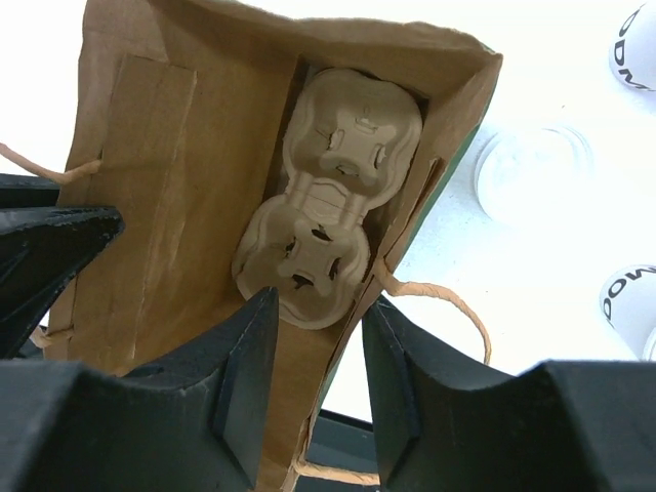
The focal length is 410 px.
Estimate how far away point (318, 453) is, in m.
0.48
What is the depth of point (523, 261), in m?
0.38
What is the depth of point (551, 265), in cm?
37.4
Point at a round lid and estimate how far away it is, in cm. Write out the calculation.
Position in the image: (534, 171)
Edge pixels: (475, 175), (591, 175)
Span in the image = 591 - 475 = 116 px
Real span ~ 10.2 cm
Depth = focal length * real span / span in the image = 410 * 10.2 / 116 = 36.1 cm
